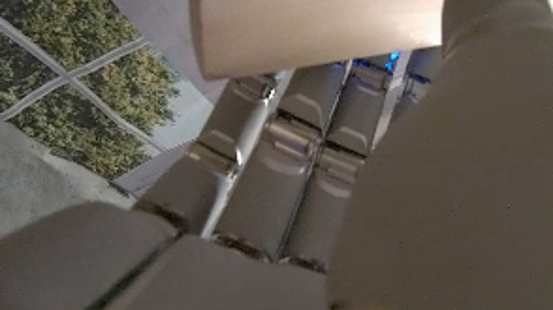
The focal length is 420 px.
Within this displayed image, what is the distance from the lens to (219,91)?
70.1cm

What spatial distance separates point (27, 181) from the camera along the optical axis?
2.583 ft

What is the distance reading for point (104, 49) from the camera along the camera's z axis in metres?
0.621

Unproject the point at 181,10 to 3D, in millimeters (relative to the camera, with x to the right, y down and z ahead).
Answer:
(-118, -176, 589)

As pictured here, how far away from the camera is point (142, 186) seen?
2.809 feet

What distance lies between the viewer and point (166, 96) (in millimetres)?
697

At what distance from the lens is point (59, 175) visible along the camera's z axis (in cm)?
84.1

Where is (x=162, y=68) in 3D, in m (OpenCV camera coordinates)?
(-0.157, -0.116, 0.655)

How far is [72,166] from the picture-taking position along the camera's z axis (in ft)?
2.615

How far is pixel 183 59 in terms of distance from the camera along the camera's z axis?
0.647 metres

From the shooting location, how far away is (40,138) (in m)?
0.727
